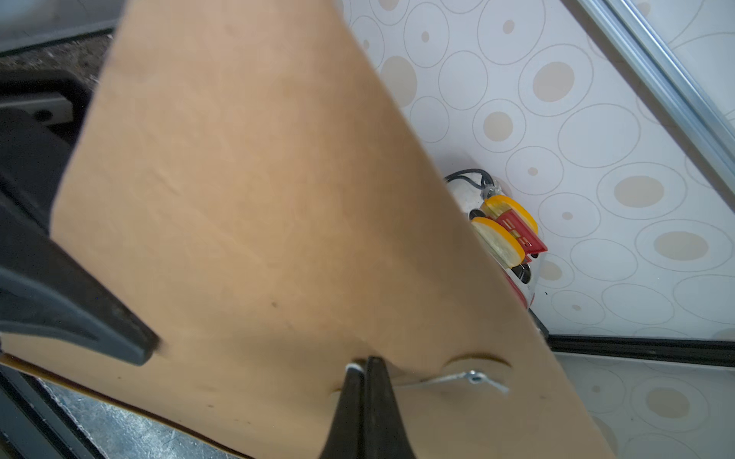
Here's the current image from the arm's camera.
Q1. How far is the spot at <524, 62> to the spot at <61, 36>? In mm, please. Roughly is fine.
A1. 818 millimetres.

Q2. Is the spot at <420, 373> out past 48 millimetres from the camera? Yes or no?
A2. Yes.

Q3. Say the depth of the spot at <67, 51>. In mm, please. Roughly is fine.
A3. 445 millimetres.

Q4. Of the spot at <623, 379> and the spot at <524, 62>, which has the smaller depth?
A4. The spot at <524, 62>.

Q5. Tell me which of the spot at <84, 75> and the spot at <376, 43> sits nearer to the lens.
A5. The spot at <84, 75>.

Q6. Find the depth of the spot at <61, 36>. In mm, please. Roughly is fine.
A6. 460 millimetres.

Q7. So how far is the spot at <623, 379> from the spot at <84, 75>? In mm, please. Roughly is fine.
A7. 1184 millimetres.

